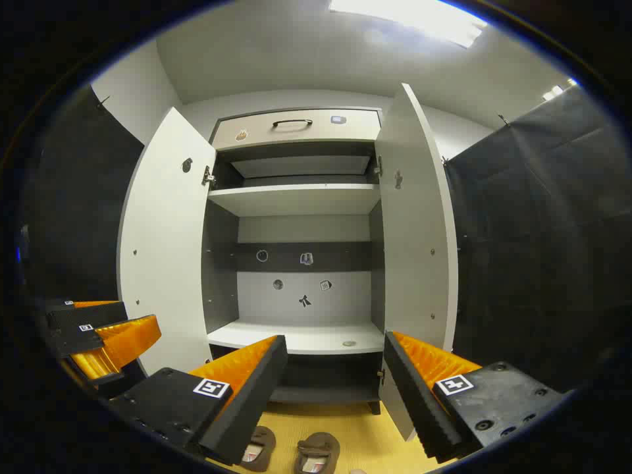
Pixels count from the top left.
Input: Estimate the true distance between the spot at pixel x=489, y=280 and the spot at pixel x=411, y=195.
Output: Best guess: 0.981m.
Input: Give me the depth of the spot at pixel x=386, y=269.
Output: Roughly 0.452m.
Input: Figure out whether the spot at pixel x=194, y=202 or the spot at pixel x=171, y=176 is nearer the camera.
Output: The spot at pixel x=171, y=176 is the nearer one.
Input: How far is the spot at pixel x=386, y=269 away from the spot at pixel x=171, y=176?
Output: That's roughly 0.552m.
